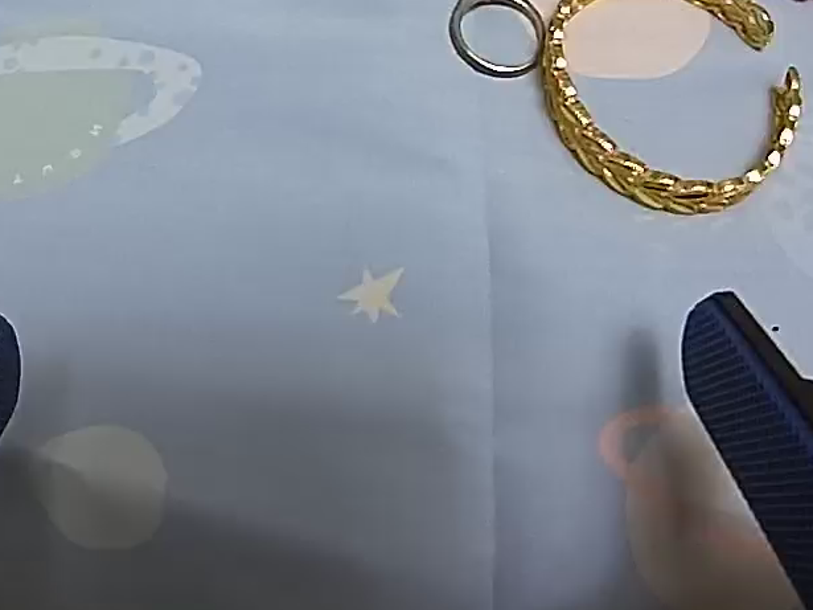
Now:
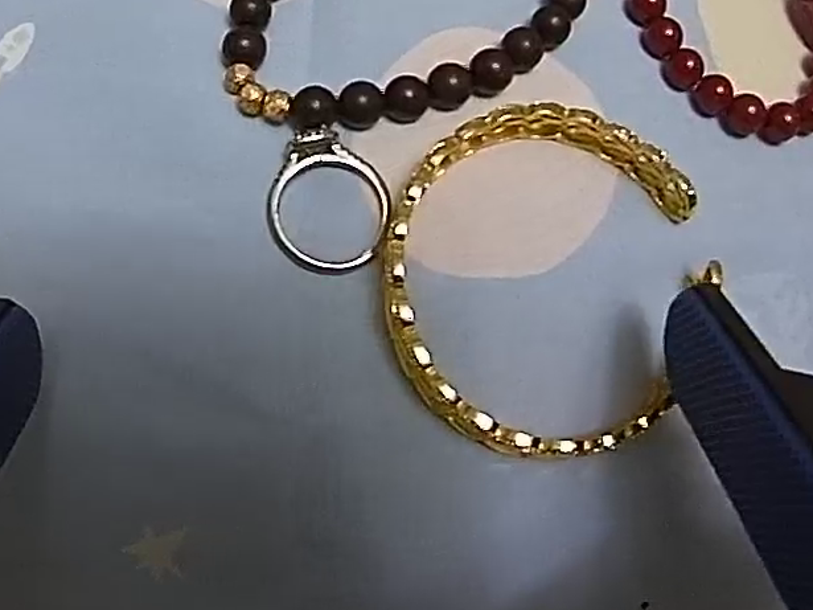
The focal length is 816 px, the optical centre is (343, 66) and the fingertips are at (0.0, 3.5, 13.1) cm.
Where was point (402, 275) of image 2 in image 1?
[564, 67]
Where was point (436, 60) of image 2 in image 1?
out of view
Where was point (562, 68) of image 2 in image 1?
out of view
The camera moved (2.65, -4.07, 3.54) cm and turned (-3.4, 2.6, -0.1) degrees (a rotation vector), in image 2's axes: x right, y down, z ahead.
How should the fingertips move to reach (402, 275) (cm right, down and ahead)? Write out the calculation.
In image 1: (564, 67)
Lens distortion: small
Without the rotation = (564, 67) rotated by (3.4, -2.6, 0.1) degrees = (525, 19)
Parallax in y = 19 − 275 = -256 px
Pixels from centre = 19 − 66 = -47 px
Depth = (focal length × move down − pixels from centre × move ahead) ÷ parallax = (816 × (-4.07) − (-47) × 3.54) ÷ (-256) = (-3321.12 − (-166.38)) ÷ (-256) = -3154.74 ÷ (-256) = 12.3 cm
Right of the camera = (x − centre x) × depth ÷ focal length = (402 − 343) × 12.3 ÷ 816 = 0.9 cm
Down from the camera = (y − centre y) × depth ÷ focal length = (275 − 66) × 12.3 ÷ 816 = 3.2 cm
From the fingertips = (right, down, depth) − fingertips = (0.9, 3.2, 12.3) − (0.0, 3.5, 13.1) = (0.9, -0.3, -0.8) cm
Between the fingers? yes
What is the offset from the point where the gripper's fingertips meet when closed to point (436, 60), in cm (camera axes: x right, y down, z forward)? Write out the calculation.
In image 1: out of view, so can't triangulate
Depth by eye ≈ 14.9 cm
Right of the camera = (x − centre x) × depth ÷ focal length = (436 − 343) × 14.9 ÷ 816 = 1.7 cm
Down from the camera = (y − centre y) × depth ÷ focal length = (60 − 66) × 14.9 ÷ 816 = -0.1 cm
From the fingertips = (right, down, depth) − fingertips = (1.7, -0.1, 14.9) − (0.0, 3.5, 13.1) = (1.7, -3.6, 1.8) cm
Between the fingers? no
